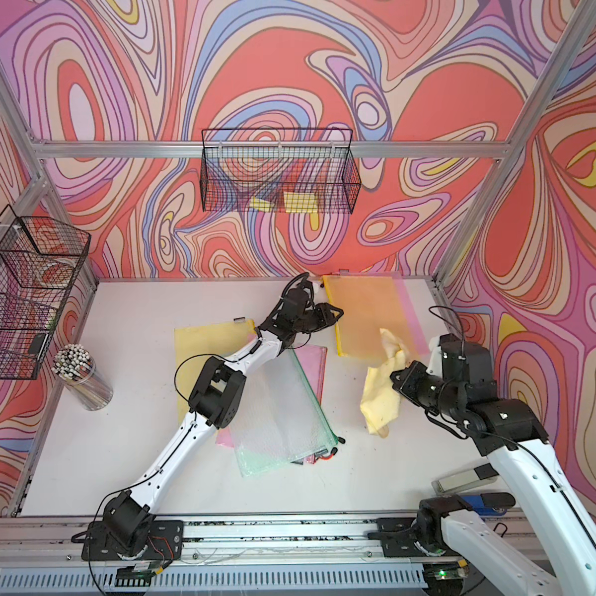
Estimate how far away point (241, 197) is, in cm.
103.0
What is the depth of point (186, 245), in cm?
117.3
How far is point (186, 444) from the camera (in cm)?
71.7
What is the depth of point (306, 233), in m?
1.148
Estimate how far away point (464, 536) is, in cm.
59.2
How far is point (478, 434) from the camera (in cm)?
50.0
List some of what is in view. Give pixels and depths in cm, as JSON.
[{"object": "pink mesh document bag", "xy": [422, 341], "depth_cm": 107.6}, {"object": "yellow sticky notes", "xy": [295, 203], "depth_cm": 84.5}]
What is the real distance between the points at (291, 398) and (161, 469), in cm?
38.0
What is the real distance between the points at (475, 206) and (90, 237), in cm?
105.1
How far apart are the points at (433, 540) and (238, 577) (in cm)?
37.5
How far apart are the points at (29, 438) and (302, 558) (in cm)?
71.4
